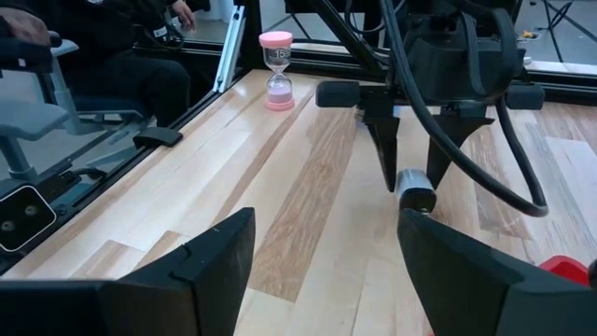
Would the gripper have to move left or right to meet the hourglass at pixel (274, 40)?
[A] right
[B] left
B

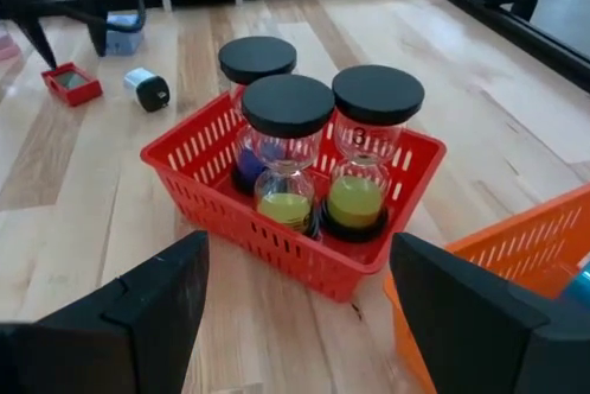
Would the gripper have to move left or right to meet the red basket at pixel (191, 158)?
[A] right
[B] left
B

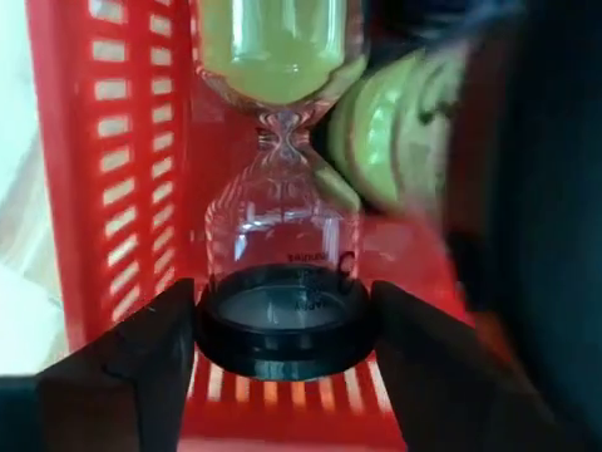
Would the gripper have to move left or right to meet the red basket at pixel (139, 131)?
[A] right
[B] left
B

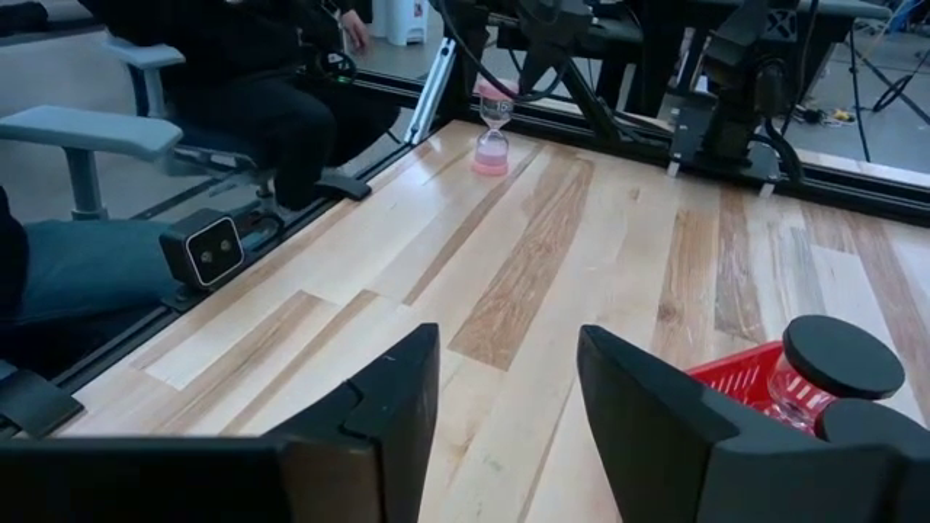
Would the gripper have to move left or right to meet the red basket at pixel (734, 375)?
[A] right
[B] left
A

